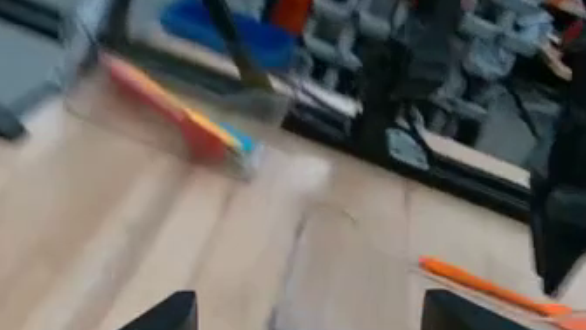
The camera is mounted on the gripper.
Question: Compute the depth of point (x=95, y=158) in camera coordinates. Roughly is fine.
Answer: 55 centimetres

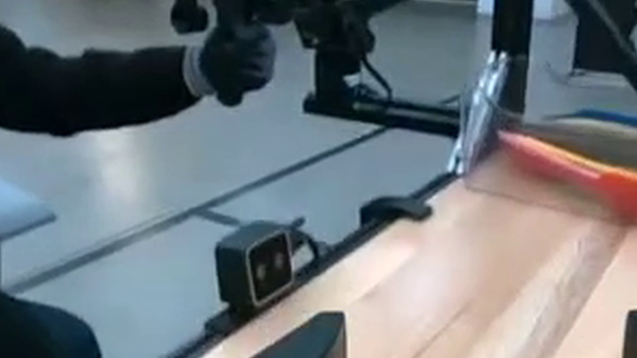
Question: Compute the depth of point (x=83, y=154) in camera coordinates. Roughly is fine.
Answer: 364 centimetres

